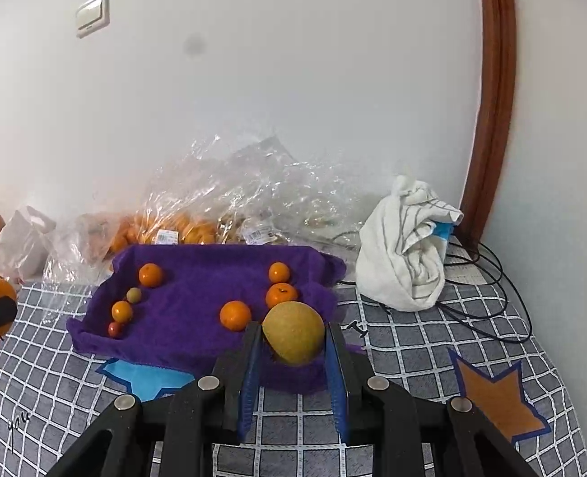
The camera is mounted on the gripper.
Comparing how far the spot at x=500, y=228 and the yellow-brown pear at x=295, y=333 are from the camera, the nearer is the yellow-brown pear at x=295, y=333.
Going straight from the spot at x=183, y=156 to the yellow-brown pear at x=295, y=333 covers 496 mm.
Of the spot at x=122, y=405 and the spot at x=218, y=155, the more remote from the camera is the spot at x=218, y=155.
